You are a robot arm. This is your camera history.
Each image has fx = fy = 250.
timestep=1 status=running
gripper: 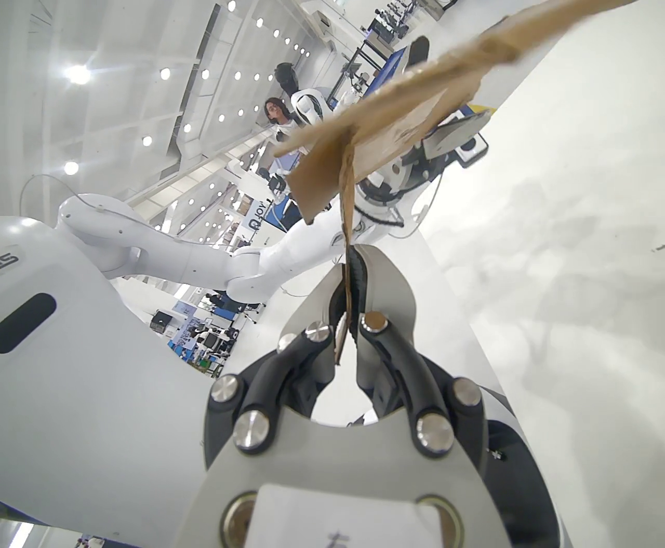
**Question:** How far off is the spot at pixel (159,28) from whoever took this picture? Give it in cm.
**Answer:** 369 centimetres

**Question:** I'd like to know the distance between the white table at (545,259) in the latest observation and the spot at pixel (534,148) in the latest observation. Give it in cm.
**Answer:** 23 centimetres

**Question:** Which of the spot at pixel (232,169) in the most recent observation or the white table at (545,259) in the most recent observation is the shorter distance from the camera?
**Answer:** the white table at (545,259) in the most recent observation

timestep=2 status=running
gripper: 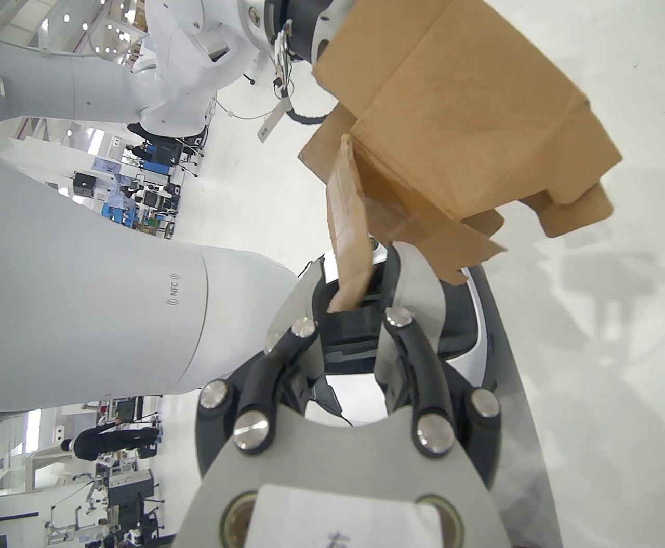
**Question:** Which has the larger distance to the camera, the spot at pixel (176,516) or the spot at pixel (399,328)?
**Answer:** the spot at pixel (176,516)

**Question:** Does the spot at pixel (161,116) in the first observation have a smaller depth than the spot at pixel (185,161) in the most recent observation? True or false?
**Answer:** false

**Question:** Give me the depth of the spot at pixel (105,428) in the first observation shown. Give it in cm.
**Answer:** 23 centimetres

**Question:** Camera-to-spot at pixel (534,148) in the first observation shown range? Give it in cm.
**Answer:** 42 centimetres

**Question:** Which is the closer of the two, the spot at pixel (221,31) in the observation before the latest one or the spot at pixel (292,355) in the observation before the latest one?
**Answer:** the spot at pixel (292,355) in the observation before the latest one

